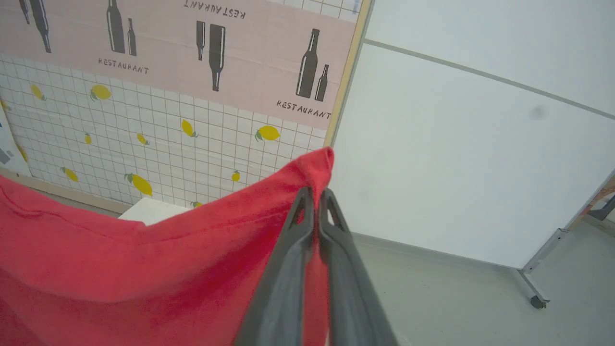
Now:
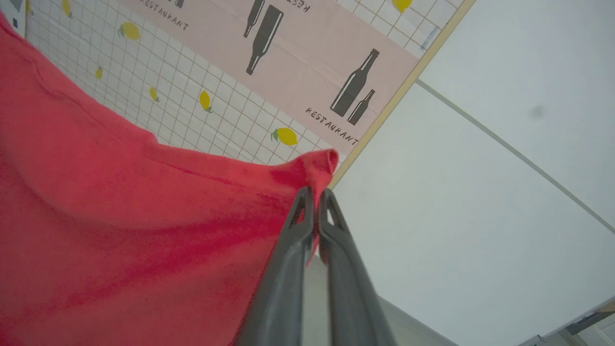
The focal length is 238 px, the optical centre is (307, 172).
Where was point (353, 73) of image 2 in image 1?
[304, 56]
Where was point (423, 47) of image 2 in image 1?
[354, 11]
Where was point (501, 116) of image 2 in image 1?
[451, 44]
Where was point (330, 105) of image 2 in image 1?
[295, 91]
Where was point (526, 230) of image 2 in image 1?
[512, 138]
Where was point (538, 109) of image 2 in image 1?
[482, 25]
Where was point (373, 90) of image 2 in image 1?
[326, 65]
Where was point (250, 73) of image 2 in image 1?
[216, 89]
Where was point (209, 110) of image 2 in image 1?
[195, 135]
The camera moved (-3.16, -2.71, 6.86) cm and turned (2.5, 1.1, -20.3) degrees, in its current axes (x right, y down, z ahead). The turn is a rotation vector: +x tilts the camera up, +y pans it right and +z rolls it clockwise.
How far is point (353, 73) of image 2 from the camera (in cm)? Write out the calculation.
Match in image 1: (304, 56)
Lens distortion: small
With the camera's turn undone = (304, 56) rotated by (-2.5, -1.1, 20.3) degrees = (337, 74)
Parallax in x = 337 - 353 = -16 px
Pixels from centre = 337 - 307 = 30 px
Depth = (focal length * move right - pixels from centre * move ahead) / parallax = (238 * (-3.16) - 30 * 6.86) / (-16) = (-752.08 - 205.8) / (-16) = -957.88 / (-16) = 59.9 cm
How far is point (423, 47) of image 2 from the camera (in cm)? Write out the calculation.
Match in image 1: (354, 11)
Lens distortion: small
With the camera's turn undone = (354, 11) rotated by (-2.5, -1.1, 20.3) degrees = (398, 51)
Parallax in x = 398 - 423 = -25 px
Pixels from centre = 398 - 307 = 91 px
Depth = (focal length * move right - pixels from centre * move ahead) / parallax = (238 * (-3.16) - 91 * 6.86) / (-25) = (-752.08 - 624.26) / (-25) = -1376.34 / (-25) = 55.1 cm
